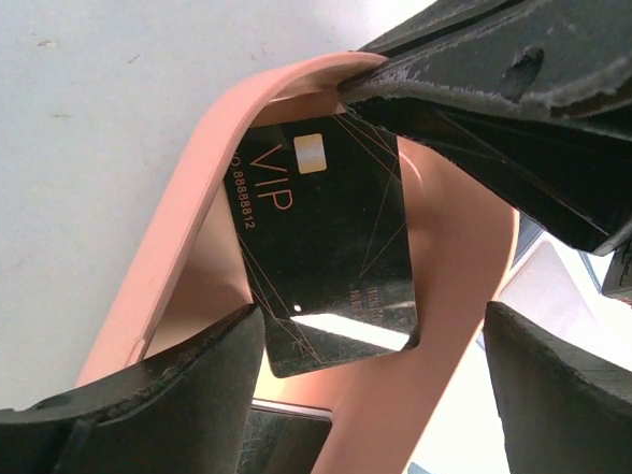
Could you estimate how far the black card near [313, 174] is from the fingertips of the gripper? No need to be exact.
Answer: 2 inches
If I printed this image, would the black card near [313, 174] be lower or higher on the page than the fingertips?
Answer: higher
